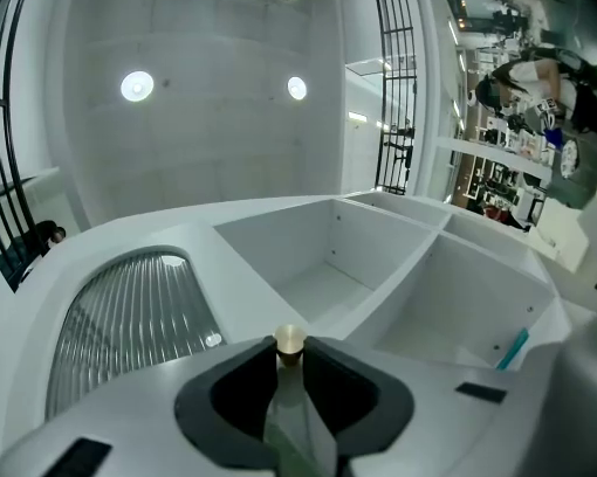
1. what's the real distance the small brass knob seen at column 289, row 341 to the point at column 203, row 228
About 0.27 m.
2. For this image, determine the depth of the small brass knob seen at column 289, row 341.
About 0.10 m.
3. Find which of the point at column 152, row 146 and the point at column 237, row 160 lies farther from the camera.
The point at column 237, row 160.
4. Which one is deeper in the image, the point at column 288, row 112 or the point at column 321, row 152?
The point at column 321, row 152.
